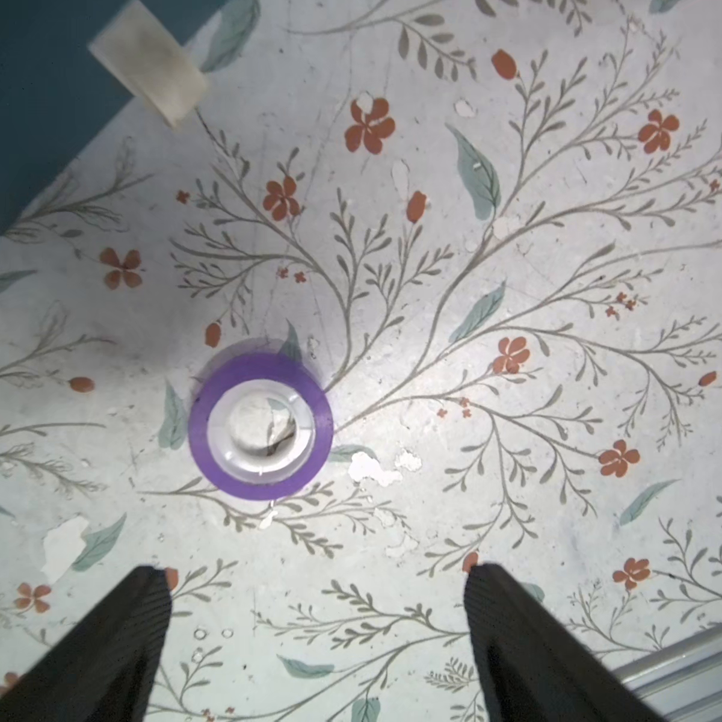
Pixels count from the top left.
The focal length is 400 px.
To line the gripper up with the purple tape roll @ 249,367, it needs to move 3 centimetres left.
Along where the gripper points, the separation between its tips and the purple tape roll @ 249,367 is 7 centimetres.
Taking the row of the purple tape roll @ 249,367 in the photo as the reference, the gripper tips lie below it.
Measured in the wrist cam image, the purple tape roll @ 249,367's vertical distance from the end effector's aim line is 2 centimetres up.
